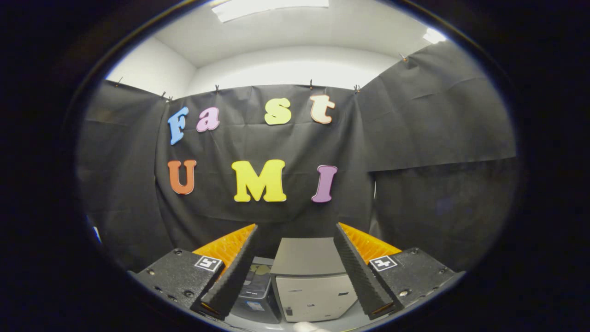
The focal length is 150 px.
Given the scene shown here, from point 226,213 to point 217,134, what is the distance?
0.65 metres

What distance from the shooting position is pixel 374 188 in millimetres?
903

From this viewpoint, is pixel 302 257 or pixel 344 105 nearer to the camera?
pixel 302 257

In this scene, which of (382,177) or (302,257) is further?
(382,177)

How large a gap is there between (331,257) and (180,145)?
1295mm

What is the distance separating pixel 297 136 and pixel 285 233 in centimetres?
78.8

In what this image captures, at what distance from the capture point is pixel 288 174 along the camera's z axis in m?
0.96

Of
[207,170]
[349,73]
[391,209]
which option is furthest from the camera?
[349,73]

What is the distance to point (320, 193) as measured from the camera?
98.3 cm

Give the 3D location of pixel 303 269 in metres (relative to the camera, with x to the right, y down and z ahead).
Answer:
(0.013, 0.393, 0.389)

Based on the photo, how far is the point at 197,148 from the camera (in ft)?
2.99

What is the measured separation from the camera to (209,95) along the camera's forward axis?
2.994 feet

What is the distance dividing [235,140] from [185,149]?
456 mm

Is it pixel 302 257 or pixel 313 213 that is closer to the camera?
pixel 302 257

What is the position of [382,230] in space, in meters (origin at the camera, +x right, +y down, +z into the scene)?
(0.538, 0.465, 0.765)

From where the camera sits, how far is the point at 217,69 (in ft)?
3.10

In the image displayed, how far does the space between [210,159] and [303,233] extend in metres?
0.90

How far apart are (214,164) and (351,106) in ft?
3.71

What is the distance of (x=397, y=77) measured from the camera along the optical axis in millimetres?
521

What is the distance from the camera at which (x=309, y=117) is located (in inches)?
39.41

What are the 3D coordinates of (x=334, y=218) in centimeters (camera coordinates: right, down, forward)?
(25.7, 41.5, 99.1)

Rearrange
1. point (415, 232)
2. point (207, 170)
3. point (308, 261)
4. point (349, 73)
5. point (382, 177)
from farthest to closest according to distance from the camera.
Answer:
point (349, 73) > point (207, 170) > point (382, 177) > point (415, 232) > point (308, 261)

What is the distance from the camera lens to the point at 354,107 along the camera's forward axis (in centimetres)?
100.6
